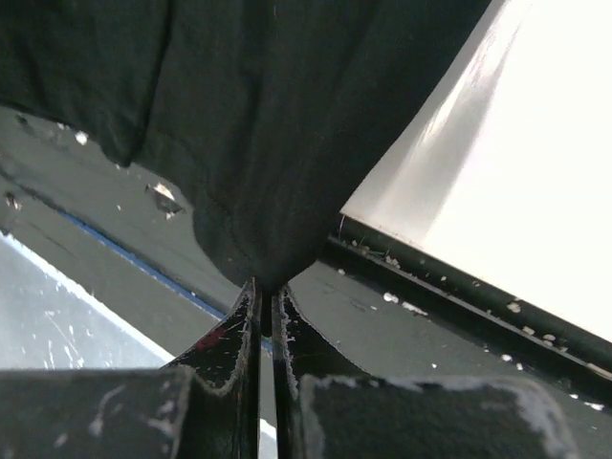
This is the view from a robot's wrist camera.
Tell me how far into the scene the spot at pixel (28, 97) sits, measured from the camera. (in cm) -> 19.6 centimetres
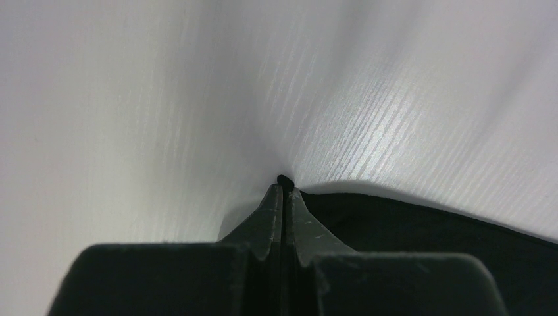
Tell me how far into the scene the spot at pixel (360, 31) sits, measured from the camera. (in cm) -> 11.9 centimetres
